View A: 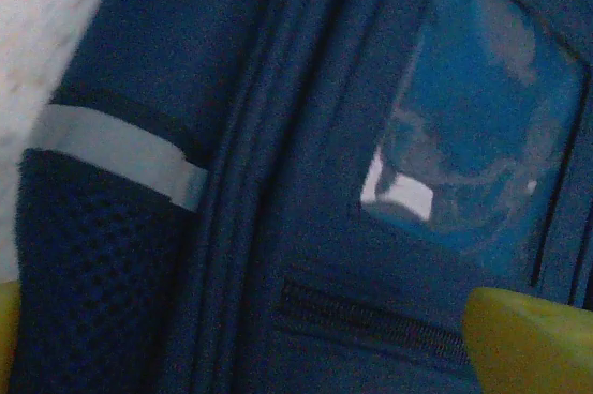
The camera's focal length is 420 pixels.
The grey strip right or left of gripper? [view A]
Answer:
left
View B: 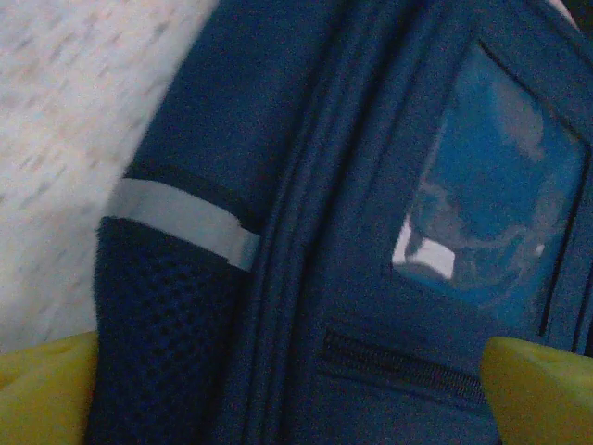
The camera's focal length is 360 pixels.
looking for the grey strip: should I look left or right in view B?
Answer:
left
